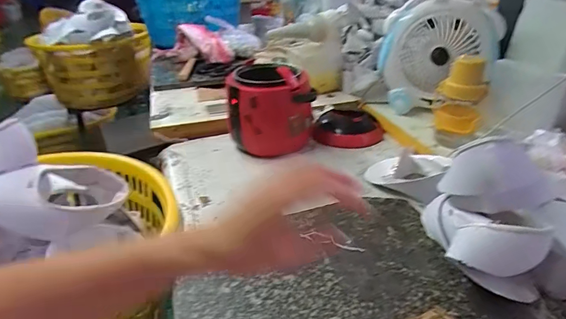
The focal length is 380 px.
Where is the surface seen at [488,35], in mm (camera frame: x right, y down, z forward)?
(442, -267, 820)

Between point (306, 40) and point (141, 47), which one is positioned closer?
point (306, 40)

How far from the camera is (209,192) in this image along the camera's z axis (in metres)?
0.727

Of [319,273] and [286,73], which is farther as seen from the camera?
[286,73]

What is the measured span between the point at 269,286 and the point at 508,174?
1.018 feet

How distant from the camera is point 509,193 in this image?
424mm

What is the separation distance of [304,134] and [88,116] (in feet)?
5.625

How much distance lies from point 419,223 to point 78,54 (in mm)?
1422

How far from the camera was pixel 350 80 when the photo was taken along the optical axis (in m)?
0.996

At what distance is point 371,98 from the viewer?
974 mm

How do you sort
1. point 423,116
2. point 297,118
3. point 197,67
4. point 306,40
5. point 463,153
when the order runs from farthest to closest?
point 197,67, point 306,40, point 423,116, point 297,118, point 463,153

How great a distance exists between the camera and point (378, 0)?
3.506 feet

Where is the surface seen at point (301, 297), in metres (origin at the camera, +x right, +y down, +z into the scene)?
(0.023, 0.170, 0.473)

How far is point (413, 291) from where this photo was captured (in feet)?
1.548

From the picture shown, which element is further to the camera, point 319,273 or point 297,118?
point 297,118

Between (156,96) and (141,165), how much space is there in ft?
1.318

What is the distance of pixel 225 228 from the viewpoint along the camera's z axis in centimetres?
28.6

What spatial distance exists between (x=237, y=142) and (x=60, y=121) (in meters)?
1.490

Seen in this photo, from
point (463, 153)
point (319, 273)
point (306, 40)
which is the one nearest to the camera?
point (463, 153)

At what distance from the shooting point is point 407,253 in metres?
0.525

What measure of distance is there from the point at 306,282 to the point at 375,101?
1.993 feet

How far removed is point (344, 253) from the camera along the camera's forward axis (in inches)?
20.79

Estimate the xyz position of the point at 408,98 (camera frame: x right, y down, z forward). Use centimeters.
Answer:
(29.8, -14.4, 90.1)
